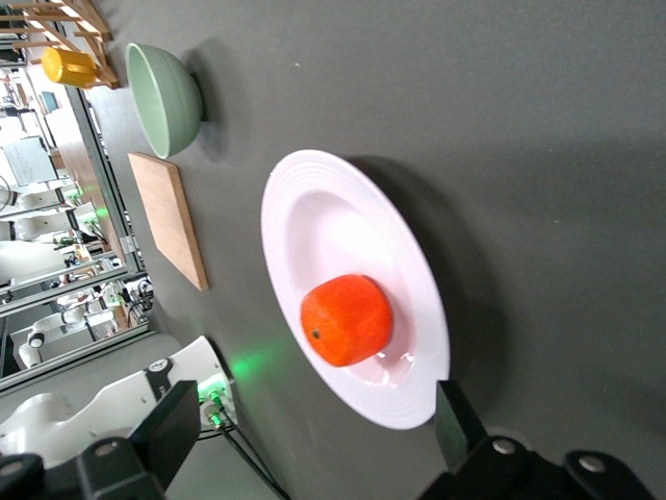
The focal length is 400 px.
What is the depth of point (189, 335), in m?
1.10
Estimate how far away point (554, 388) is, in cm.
21.7
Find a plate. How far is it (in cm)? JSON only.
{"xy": [331, 226], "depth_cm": 31.9}
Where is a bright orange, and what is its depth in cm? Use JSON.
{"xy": [346, 313], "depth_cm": 28.2}
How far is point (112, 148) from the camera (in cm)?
113.1
